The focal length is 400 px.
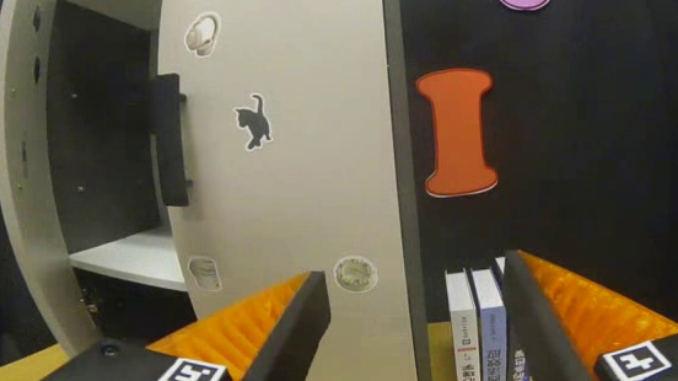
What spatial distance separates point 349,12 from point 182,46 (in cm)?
19.3

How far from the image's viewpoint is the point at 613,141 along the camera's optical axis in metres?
0.77

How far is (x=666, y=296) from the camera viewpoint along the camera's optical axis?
781mm

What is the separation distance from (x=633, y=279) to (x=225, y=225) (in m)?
1.00

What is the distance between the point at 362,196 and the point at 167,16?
317 mm

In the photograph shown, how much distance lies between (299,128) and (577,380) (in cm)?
34.6

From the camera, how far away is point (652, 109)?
0.73m

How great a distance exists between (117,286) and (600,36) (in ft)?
3.98

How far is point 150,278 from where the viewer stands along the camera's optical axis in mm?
503

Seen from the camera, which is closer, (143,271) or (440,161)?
(143,271)

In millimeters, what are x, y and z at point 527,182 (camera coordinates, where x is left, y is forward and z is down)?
(-430, 836, -5)

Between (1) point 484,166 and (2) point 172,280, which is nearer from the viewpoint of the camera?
(2) point 172,280

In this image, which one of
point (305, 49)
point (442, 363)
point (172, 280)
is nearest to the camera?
point (305, 49)

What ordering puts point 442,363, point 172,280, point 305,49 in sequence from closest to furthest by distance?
point 305,49
point 172,280
point 442,363

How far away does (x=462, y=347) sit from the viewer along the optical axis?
55.1cm

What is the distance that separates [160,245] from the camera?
2.189 feet

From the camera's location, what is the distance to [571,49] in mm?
753

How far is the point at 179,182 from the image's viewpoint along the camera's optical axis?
388 mm

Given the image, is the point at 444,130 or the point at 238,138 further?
the point at 444,130

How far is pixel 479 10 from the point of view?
30.48 inches

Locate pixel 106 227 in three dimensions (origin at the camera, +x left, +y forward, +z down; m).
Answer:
(0.425, 0.635, 0.103)

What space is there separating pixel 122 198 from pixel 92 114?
188 mm

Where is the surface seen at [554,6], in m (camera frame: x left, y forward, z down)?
(-0.515, 0.739, -0.481)
